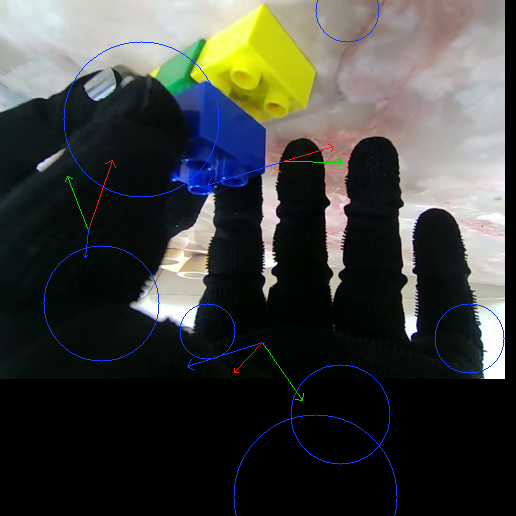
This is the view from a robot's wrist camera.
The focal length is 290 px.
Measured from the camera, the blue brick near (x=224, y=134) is 101 mm away.
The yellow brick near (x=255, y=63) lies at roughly 93 mm from the camera.
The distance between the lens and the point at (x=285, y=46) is 100 mm.
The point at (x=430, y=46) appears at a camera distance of 90 mm.
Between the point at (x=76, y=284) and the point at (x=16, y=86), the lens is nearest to the point at (x=76, y=284).
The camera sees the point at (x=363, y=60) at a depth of 103 mm.
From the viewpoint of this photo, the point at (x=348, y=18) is 91 mm away.
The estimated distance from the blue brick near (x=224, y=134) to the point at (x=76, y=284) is 63 mm.
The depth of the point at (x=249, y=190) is 130 mm.
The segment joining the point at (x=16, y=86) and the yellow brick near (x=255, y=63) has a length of 177 mm.
